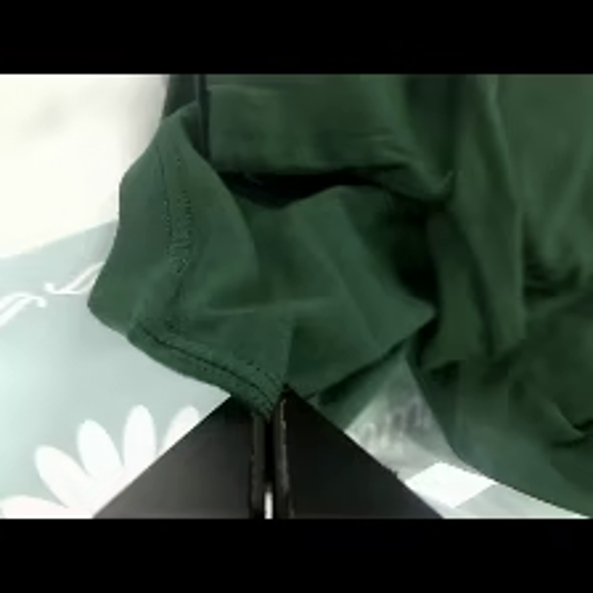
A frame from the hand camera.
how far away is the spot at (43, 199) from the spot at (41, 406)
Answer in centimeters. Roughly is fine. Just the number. 8
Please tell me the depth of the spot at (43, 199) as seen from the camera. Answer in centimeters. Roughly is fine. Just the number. 25
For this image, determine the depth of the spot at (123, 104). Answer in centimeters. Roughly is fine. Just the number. 26
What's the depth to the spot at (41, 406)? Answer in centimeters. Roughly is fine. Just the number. 25
